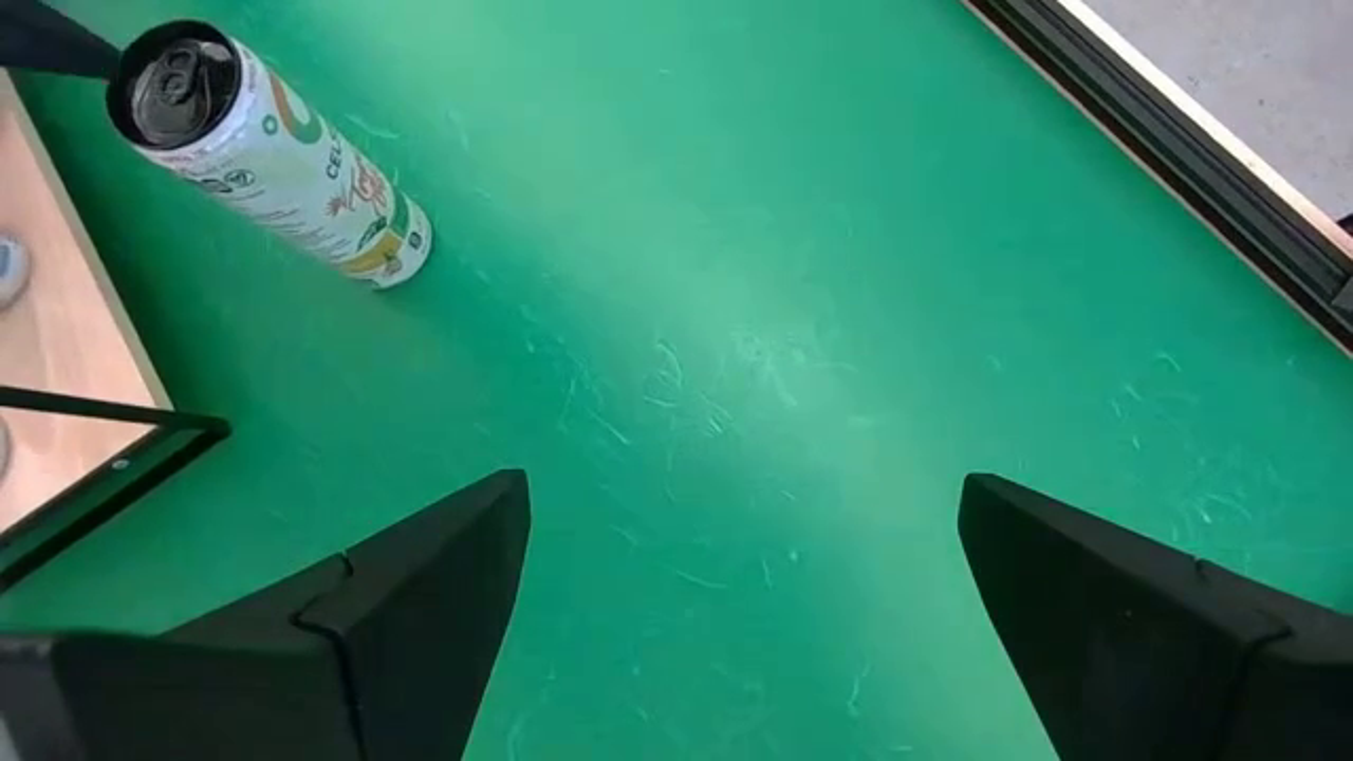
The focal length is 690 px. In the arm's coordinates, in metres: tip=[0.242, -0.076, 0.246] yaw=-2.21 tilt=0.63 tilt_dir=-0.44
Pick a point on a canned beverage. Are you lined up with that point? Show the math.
Canned beverage: at (208, 115)
Going straight down, the gripper lands at: (777, 543)
Gap right in the image ~ -0.201 m
Gap up in the image ~ 0.151 m
Image right, in the arm's axes = (cos(yaw), sin(yaw)) = (cos(-2.21), sin(-2.21)) = (-0.597, -0.803)
Image up, in the arm's axes = (-sin(yaw), cos(yaw)) = (0.803, -0.597)
Move = gap right * image right + gap up * image up = -0.201 * (-0.597, -0.803) + 0.151 * (0.803, -0.597) = (0.241, 0.071) m
Target = tip + move = (0.242, -0.076) + (0.241, 0.071) = (0.483, -0.005) m
Length of the move = sqrt(0.241**2 + 0.071**2) = 0.251 m
Lined up (within 0.02 m)? 0.251 >= 0.02, so no
